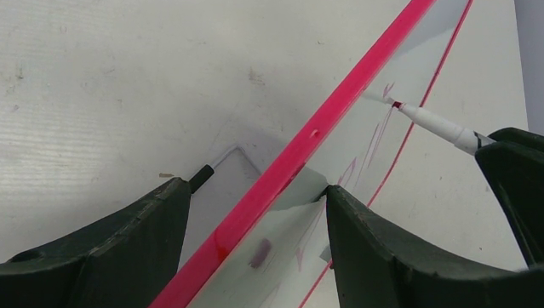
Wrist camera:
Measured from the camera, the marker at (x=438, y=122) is 0.169 meters away.
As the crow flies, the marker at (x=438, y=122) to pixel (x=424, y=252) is 0.106 meters.
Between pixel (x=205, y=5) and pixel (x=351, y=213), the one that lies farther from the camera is pixel (x=205, y=5).
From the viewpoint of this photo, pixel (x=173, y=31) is 0.318 meters away.
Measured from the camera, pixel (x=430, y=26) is 0.143 meters away.
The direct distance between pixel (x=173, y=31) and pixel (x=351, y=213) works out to 0.266 meters.
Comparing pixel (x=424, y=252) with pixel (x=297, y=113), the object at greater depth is pixel (x=297, y=113).
